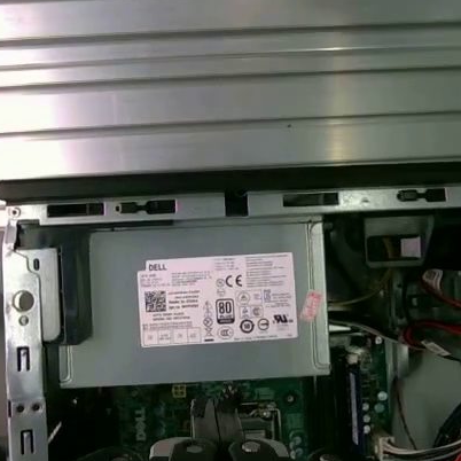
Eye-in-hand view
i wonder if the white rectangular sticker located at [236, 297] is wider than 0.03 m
Yes.
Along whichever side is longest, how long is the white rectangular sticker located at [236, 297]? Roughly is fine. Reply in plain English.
Around 0.08 m long.
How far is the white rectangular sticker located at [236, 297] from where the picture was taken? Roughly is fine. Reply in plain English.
0.22 m, roughly.
